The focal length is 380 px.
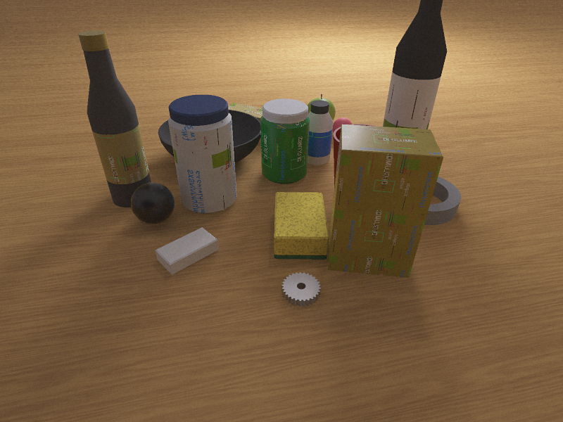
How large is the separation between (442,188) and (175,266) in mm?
402

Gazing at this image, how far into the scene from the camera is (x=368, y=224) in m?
0.416

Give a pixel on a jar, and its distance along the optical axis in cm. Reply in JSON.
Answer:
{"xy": [203, 152], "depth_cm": 49.1}

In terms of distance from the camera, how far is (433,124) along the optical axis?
2.723ft

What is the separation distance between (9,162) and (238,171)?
40.3 cm

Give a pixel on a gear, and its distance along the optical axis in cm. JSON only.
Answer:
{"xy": [302, 294], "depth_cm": 41.9}

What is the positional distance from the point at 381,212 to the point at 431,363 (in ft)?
0.501

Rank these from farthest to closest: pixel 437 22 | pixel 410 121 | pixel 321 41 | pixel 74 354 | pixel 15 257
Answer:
pixel 321 41
pixel 410 121
pixel 437 22
pixel 15 257
pixel 74 354

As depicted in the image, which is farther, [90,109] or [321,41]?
[321,41]

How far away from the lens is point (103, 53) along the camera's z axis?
45.9 centimetres

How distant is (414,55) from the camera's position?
0.573 meters

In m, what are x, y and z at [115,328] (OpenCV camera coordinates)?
(-0.169, 0.119, 0.392)

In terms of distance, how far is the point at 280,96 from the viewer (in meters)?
0.961

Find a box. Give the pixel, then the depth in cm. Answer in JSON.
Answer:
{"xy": [381, 198], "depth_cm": 39.5}

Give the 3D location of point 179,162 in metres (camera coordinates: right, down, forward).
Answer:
(-0.136, -0.065, 0.511)

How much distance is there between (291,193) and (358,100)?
20.20 inches

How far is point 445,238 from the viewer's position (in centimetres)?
51.4

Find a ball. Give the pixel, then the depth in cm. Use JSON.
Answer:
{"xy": [152, 202], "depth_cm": 49.7}

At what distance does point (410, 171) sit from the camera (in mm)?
373

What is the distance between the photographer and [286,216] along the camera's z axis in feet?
1.611

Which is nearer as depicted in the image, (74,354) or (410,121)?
(74,354)
